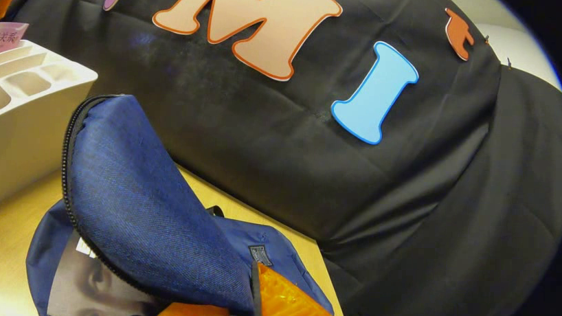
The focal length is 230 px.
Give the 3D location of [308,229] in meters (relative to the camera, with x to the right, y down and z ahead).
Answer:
(0.094, 0.261, 0.677)

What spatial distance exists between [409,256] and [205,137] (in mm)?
889

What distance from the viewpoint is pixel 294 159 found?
57.3 centimetres

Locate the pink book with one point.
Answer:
[1, 37]

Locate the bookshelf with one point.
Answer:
(15, 117)

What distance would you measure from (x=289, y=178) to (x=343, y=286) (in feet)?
2.19

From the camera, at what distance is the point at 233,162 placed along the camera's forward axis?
0.56 meters

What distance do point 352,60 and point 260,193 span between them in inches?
18.90

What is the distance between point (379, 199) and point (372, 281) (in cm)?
46.1

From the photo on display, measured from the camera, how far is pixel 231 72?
478mm

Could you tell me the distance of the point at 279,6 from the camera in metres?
0.41

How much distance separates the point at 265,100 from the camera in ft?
1.68

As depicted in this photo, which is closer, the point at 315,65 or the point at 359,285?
the point at 315,65

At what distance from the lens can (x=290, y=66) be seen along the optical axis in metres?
0.49

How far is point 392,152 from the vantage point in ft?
1.98

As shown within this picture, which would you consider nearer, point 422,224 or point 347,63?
point 347,63

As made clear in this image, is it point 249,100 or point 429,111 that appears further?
point 429,111

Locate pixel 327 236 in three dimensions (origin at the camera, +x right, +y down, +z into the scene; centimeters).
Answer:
(16.6, 30.0, 69.9)

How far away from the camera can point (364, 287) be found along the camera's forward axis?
769mm
